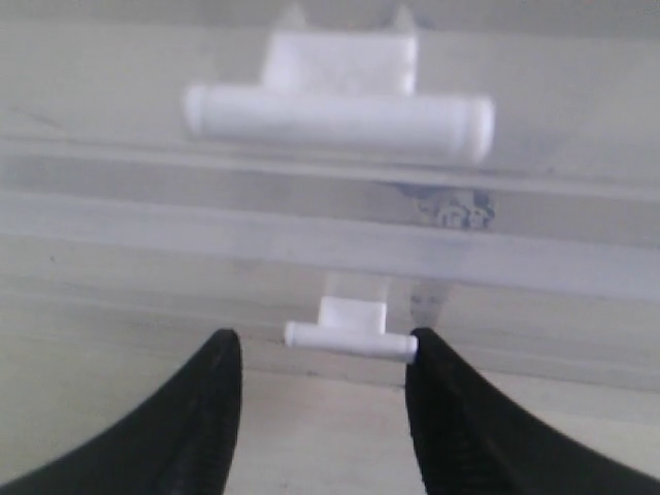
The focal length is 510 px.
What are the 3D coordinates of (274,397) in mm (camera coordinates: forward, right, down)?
(145, -15, 48)

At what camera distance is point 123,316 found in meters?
0.161

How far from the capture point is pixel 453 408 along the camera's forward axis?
0.283 ft

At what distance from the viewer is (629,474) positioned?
0.064 metres

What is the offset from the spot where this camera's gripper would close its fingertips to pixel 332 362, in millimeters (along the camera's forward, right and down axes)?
(28, 2, 7)

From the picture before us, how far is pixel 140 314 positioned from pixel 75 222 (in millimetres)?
74

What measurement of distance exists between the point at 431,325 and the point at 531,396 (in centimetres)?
3.2

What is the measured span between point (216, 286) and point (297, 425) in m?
0.046

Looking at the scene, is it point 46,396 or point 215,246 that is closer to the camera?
point 215,246

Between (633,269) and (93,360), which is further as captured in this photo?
(93,360)

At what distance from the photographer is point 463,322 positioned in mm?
142

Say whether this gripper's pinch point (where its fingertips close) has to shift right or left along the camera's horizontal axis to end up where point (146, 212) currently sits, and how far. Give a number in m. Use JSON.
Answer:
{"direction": "left", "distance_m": 0.033}

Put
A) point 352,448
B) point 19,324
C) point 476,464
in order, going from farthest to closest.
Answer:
point 19,324 → point 352,448 → point 476,464

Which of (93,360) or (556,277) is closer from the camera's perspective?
(556,277)

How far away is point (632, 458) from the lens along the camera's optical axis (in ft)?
0.424

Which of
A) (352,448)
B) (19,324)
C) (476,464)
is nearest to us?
(476,464)

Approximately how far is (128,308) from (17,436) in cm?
4.5

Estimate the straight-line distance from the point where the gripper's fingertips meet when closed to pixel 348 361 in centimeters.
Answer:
2.9

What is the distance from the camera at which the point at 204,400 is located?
85mm

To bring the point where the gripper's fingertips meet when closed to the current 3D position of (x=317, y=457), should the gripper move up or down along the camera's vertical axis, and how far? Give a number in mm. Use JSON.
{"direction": "down", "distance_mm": 29}

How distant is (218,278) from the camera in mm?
152

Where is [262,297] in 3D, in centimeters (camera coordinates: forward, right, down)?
(15.1, -2.0, 2.1)

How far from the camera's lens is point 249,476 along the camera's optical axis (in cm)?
13.5

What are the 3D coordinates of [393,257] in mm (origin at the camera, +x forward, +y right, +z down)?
(86, 11, 5)

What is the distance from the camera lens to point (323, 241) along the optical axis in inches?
3.46

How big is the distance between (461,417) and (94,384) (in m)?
0.115

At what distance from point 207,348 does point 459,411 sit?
5.1 centimetres
